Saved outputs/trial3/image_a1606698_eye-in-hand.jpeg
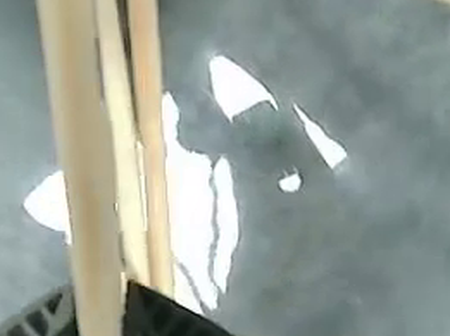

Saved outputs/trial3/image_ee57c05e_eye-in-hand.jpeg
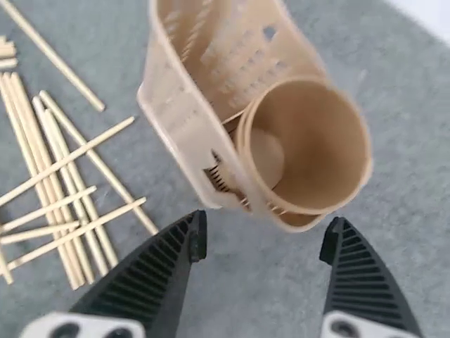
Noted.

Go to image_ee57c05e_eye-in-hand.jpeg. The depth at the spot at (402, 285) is 40 centimetres.
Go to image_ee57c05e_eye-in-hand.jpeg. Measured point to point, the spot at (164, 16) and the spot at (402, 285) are 41 centimetres apart.
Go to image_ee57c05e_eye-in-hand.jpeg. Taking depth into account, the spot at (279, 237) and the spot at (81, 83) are 25 centimetres apart.
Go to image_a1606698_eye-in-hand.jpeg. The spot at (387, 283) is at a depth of 19 centimetres.
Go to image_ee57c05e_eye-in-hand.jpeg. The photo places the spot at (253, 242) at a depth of 34 centimetres.
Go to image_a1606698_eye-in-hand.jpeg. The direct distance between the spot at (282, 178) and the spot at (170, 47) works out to 4 centimetres.
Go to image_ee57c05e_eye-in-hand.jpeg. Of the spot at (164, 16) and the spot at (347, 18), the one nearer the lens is the spot at (164, 16).
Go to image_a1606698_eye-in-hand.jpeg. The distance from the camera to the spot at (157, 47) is 16 centimetres.
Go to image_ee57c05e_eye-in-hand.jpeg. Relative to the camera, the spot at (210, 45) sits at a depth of 27 centimetres.
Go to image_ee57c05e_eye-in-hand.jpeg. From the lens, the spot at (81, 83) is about 29 centimetres away.
